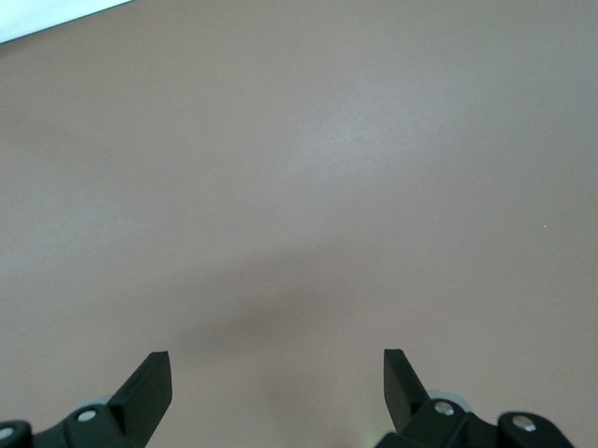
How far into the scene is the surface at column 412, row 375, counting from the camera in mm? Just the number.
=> 127
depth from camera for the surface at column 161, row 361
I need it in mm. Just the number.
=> 140
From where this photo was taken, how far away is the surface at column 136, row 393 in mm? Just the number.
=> 120
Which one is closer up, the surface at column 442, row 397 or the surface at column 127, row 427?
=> surface at column 127, row 427
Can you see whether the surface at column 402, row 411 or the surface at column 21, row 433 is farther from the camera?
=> surface at column 402, row 411
